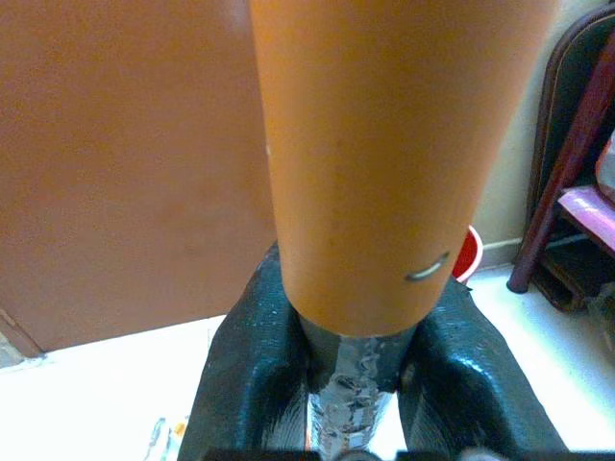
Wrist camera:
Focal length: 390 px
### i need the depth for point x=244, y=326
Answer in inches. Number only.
2.5

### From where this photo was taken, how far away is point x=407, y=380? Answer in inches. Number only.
2.8

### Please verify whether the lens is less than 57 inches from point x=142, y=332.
Yes

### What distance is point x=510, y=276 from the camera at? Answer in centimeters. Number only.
104.0

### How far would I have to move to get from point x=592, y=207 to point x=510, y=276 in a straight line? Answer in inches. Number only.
12.6

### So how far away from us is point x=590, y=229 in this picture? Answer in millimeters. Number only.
765

